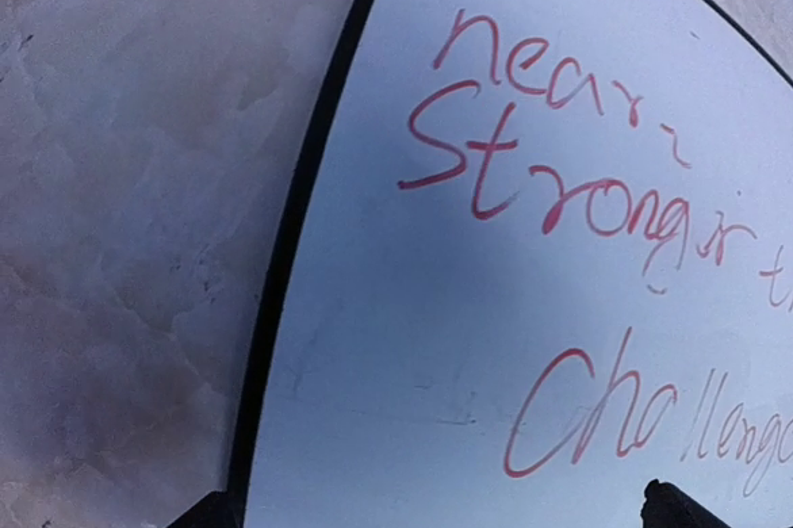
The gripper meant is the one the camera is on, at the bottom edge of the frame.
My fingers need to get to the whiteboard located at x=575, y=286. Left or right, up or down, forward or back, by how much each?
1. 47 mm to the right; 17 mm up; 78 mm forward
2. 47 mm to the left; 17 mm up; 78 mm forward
1
